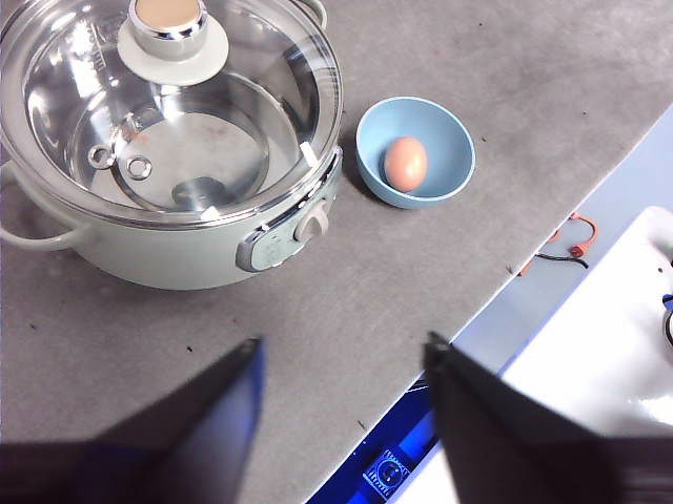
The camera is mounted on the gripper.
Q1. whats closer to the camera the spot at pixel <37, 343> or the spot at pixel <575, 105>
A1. The spot at pixel <37, 343>

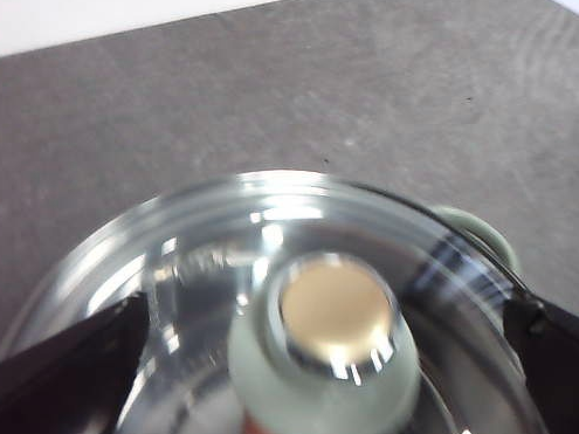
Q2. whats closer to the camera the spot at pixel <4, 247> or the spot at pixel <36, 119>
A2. The spot at pixel <4, 247>

